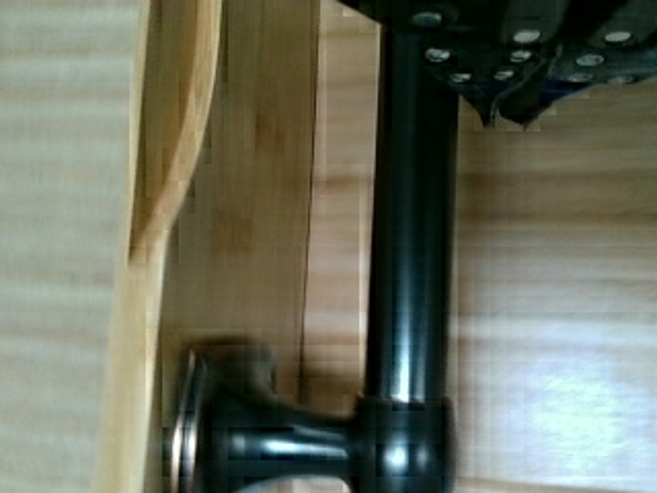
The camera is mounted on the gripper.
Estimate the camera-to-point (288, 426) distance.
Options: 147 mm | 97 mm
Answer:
147 mm
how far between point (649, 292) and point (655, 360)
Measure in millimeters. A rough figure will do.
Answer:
22 mm.
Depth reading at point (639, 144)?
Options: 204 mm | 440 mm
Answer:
204 mm
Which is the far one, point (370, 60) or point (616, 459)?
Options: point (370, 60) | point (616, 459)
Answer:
point (370, 60)
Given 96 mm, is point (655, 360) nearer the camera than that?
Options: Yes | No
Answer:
No
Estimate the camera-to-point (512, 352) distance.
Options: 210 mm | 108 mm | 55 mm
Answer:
210 mm
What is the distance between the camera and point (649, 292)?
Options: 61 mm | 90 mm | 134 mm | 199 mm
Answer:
199 mm
